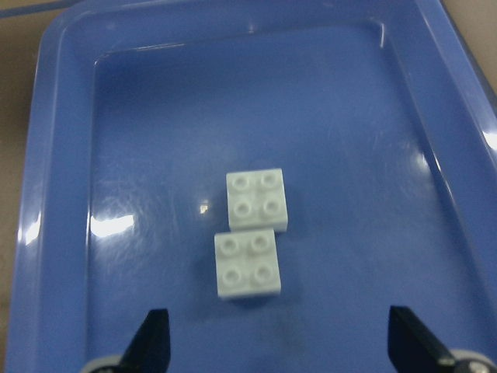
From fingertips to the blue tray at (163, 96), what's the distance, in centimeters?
16.8
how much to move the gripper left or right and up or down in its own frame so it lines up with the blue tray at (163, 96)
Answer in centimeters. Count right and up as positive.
-7.3, 10.9
